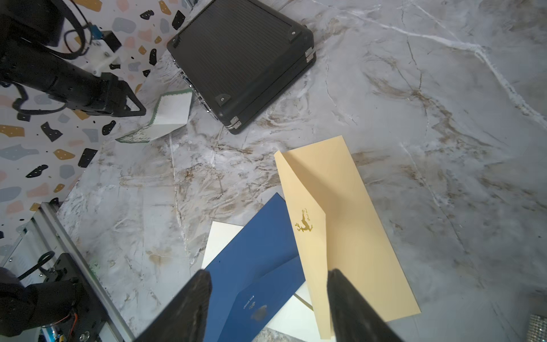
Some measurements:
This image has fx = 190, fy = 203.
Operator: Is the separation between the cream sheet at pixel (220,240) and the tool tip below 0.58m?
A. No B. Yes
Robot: B
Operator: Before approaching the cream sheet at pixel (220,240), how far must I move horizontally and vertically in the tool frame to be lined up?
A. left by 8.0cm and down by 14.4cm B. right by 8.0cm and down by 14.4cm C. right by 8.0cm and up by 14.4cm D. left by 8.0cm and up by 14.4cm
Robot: A
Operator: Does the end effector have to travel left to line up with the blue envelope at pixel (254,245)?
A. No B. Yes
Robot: B
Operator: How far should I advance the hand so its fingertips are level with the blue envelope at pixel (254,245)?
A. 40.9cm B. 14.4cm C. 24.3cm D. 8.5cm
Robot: B
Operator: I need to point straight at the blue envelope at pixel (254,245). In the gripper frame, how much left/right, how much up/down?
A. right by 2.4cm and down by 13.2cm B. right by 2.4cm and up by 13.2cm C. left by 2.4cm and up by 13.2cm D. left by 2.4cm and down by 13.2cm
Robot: D
